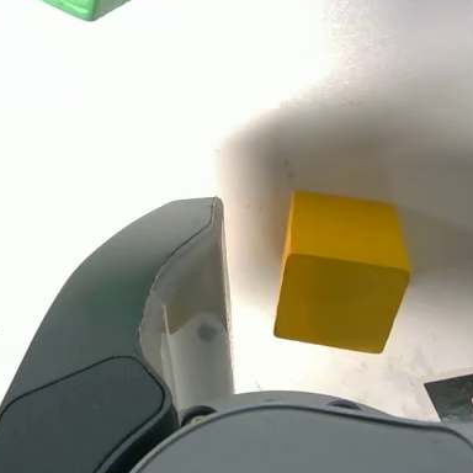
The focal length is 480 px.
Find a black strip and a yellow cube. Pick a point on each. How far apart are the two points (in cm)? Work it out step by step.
Black strip: pixel (451, 394), depth ≈ 23.7 cm
Yellow cube: pixel (345, 274), depth ≈ 15.5 cm
Gap in the image plane ≈ 9.9 cm
Depth gap = 23.7 − 15.5 = 8.2 cm
Distance = √(gap in the image plane² + depth gap²) = √(9.9² + 8.2²) = 12.9 cm
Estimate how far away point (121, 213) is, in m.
0.21
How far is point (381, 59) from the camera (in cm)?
15.3
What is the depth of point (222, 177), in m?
0.19
